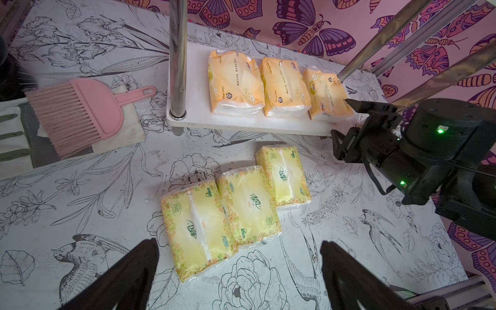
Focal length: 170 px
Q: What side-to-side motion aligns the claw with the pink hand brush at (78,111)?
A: left: 11.3 inches
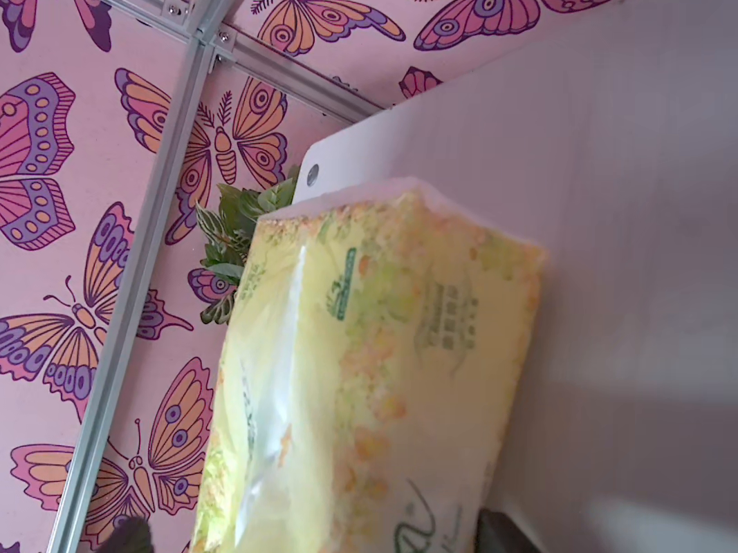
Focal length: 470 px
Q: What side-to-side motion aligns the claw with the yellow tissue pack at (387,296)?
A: right: 0.6 inches
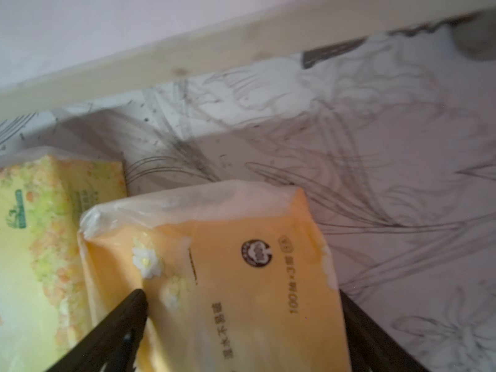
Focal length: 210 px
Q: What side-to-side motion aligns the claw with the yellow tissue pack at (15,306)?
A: left: 4.0 inches
